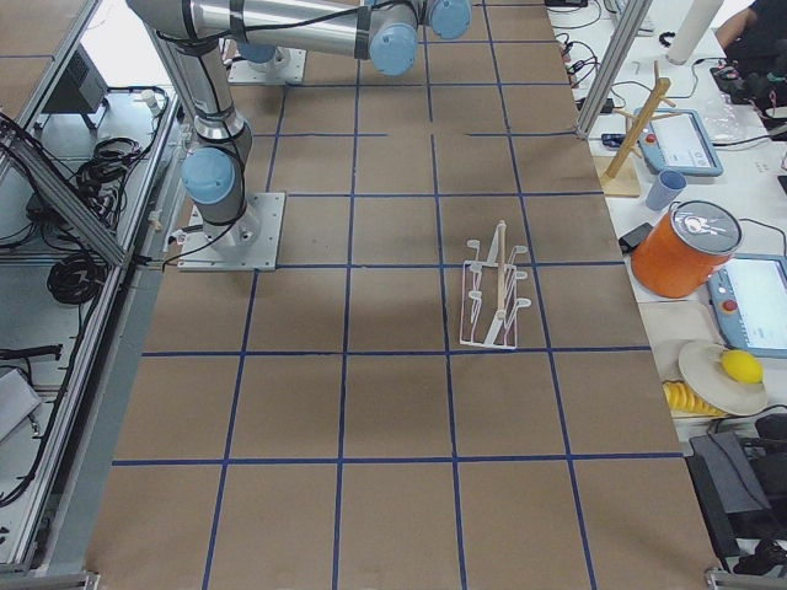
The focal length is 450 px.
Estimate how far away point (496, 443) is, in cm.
95.8
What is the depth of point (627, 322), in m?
1.089
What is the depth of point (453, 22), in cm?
80.9
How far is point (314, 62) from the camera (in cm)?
159.6
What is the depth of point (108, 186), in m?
2.136
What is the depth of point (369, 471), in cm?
93.2
